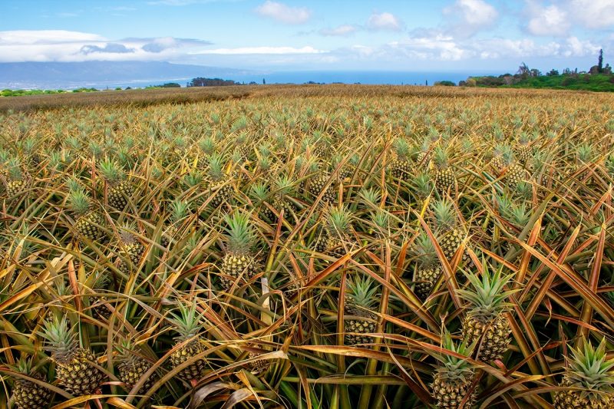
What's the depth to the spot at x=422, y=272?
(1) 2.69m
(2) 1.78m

(2)

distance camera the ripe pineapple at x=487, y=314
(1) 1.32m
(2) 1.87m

(1)

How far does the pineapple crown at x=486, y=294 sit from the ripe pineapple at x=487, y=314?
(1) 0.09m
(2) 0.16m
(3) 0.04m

(1)

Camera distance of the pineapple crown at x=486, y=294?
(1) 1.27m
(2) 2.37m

(1)

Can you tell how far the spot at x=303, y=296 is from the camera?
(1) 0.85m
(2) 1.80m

(2)

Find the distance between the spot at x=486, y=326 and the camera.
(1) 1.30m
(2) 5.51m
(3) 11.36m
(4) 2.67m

(1)

